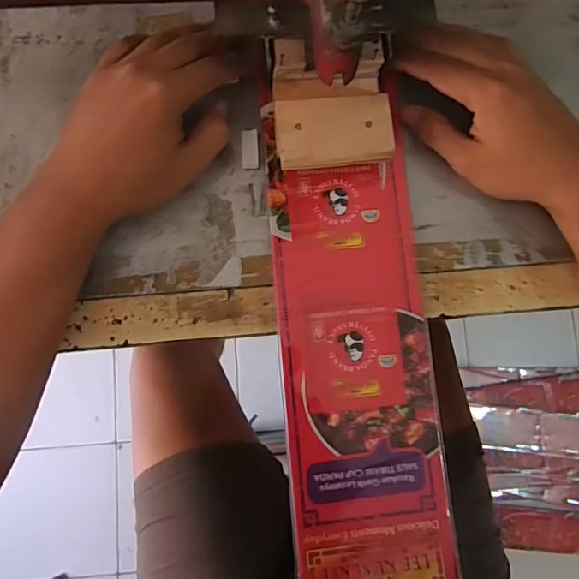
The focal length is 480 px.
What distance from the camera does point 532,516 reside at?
1.227 metres

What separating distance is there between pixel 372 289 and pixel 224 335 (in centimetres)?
11.3

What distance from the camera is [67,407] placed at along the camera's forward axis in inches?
46.91

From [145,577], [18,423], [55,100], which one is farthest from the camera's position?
[145,577]

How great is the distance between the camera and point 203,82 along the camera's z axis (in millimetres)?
329

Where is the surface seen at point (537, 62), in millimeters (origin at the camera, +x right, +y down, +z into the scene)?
(199, -183, 388)

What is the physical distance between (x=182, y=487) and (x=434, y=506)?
0.349 m

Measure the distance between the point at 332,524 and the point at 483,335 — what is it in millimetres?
1056

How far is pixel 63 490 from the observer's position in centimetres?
120.2

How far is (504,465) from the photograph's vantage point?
1.228m

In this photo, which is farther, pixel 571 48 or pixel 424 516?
pixel 571 48

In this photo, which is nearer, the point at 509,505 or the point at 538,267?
the point at 538,267

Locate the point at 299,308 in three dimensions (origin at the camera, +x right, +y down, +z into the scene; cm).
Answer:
(0.7, 1.4, 34.8)

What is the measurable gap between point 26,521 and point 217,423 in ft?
2.785

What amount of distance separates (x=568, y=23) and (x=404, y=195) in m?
0.210

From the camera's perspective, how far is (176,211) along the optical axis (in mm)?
354

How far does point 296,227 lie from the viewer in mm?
355

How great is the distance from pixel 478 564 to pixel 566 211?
1.316 ft

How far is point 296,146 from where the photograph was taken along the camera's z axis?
32.8 cm

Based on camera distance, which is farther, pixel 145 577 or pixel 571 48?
pixel 145 577

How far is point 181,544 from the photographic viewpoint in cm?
56.7

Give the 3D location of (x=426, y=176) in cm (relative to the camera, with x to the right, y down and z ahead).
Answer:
(10.6, -8.8, 37.3)

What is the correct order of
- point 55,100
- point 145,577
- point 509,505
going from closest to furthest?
point 55,100, point 145,577, point 509,505
